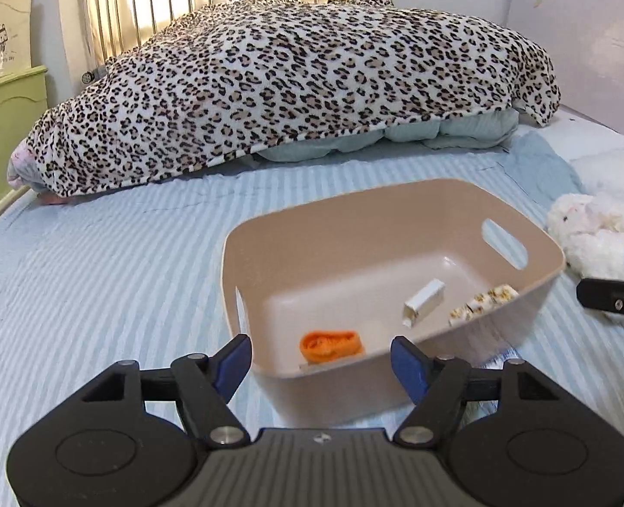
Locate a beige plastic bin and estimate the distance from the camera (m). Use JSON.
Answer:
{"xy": [408, 207], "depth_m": 0.374}

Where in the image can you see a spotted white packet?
[484,305]

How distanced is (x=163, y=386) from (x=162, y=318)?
1.015 ft

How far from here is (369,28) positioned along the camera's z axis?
1.858 feet

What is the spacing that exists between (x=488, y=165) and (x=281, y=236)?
55.2 cm

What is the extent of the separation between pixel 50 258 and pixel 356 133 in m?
0.687

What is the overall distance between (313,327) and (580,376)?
309 millimetres

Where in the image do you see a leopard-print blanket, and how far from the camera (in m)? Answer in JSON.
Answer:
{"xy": [287, 86], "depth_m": 0.582}

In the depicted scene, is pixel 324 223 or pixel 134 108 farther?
pixel 134 108

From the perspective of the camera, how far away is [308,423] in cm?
22.9

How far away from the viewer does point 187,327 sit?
1.143 feet

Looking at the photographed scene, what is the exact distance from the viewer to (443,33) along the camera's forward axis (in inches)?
21.49

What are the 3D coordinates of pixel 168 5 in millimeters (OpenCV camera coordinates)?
(-842, -1432, 1310)

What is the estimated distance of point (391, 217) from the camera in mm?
375

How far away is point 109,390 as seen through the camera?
77mm

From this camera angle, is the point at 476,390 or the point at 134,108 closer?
the point at 476,390

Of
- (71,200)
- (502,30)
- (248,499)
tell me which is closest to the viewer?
(248,499)

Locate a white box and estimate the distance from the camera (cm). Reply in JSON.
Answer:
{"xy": [424, 302], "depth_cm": 32.2}

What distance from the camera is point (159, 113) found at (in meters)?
0.603

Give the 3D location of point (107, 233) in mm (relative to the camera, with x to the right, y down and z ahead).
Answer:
(-399, -41, 538)

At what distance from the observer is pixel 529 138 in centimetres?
64.3
